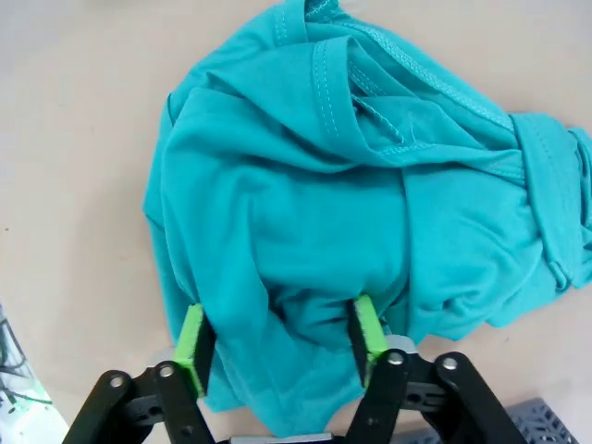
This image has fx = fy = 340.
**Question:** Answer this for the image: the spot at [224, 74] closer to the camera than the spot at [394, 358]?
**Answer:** No

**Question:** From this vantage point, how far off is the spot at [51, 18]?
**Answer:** 5.5 inches

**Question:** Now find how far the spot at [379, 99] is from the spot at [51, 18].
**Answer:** 8.2 inches

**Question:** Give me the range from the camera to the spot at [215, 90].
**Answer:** 5.1 inches

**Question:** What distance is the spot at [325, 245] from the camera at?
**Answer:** 5.1 inches

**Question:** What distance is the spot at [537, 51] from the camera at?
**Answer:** 5.3 inches

